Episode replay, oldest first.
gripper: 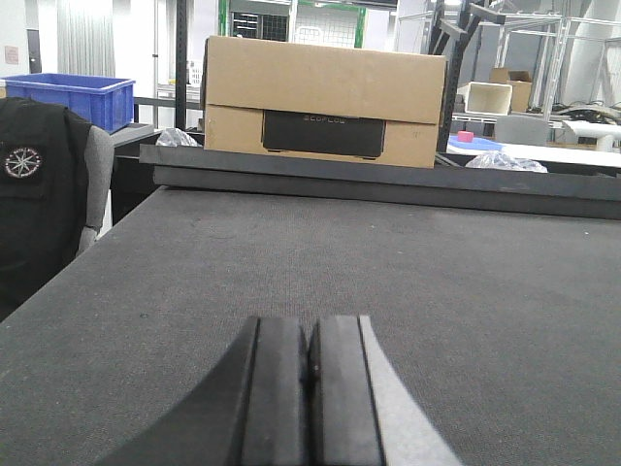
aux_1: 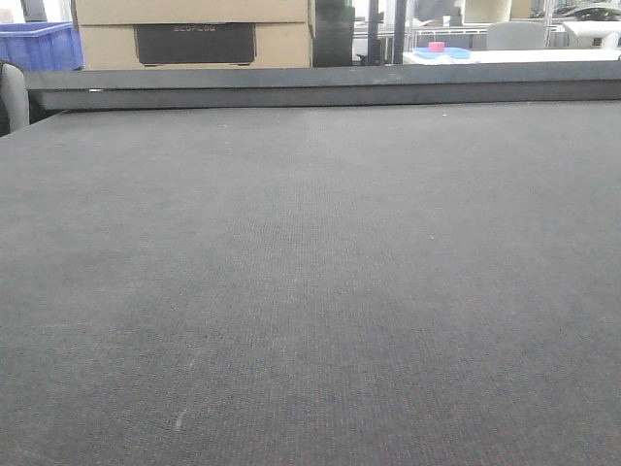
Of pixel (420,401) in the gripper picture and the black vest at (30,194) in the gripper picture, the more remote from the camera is the black vest at (30,194) in the gripper picture.
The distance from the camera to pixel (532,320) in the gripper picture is 0.504 meters.
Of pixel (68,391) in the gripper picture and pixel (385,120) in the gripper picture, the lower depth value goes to pixel (68,391) in the gripper picture.
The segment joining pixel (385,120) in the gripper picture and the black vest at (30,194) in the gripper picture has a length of 0.735 meters.
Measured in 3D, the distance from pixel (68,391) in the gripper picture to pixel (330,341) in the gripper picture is 0.318 meters.
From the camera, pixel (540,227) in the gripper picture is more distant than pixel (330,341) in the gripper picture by 0.771 meters.
